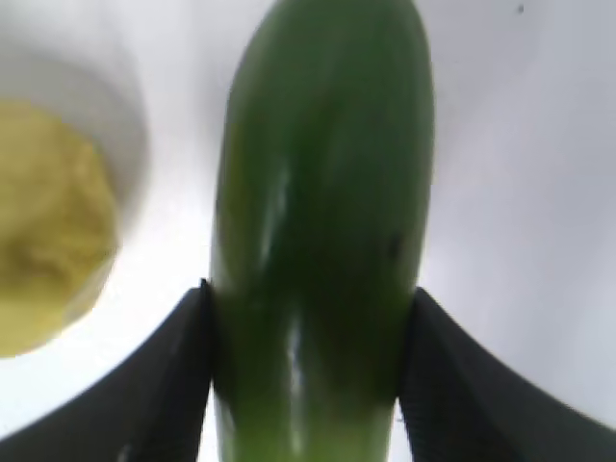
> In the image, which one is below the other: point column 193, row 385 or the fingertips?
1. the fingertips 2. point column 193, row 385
2
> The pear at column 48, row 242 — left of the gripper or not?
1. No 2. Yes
2
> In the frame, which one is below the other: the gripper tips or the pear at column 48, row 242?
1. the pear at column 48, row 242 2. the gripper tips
2
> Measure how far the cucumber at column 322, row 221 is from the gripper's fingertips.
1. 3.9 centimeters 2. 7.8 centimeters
1
